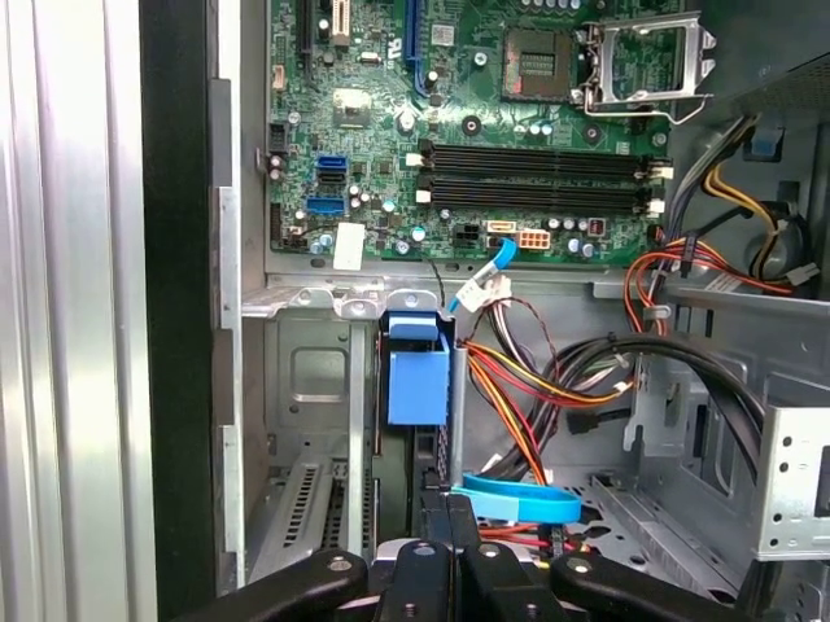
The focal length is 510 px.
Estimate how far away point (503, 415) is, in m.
0.274
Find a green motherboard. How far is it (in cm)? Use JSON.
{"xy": [428, 123], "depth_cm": 30.5}
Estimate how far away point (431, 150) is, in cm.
30.1
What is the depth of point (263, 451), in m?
0.312
